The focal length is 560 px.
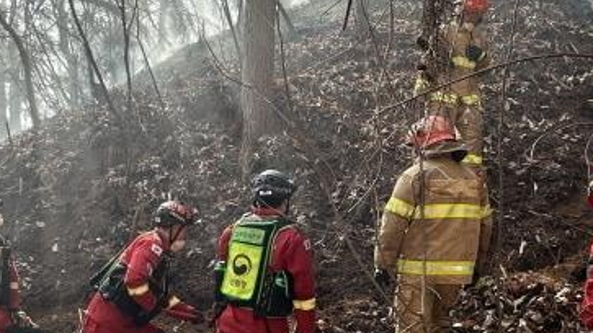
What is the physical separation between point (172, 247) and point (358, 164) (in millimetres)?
3083

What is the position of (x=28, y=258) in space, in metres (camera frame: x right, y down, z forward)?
(-3.80, 1.33, 7.64)

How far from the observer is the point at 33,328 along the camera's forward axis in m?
5.61

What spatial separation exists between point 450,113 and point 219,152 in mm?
3361

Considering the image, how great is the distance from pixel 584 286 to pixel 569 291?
0.54 ft

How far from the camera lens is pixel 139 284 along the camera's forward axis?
15.9ft

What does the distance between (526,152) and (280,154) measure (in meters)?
3.14

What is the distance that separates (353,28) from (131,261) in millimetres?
7903

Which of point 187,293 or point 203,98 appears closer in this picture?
point 187,293

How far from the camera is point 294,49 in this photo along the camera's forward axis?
11.1 m

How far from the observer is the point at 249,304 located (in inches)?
175

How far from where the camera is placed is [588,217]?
20.6ft

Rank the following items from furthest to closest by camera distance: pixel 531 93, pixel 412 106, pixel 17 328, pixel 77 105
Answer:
pixel 77 105
pixel 531 93
pixel 412 106
pixel 17 328

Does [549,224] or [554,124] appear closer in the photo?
[549,224]

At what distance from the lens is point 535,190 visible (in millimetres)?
6704

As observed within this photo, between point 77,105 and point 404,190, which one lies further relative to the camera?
point 77,105

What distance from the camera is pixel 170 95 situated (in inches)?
422

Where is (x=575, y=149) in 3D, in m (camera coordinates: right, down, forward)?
(3.46, -0.15, 7.28)

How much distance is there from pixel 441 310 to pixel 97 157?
20.7 ft

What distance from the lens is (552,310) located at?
5122mm

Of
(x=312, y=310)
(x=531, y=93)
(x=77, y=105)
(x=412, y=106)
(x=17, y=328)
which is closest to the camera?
(x=312, y=310)

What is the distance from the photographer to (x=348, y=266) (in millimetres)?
6293

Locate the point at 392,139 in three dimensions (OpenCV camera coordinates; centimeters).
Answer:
(127, -31, 776)
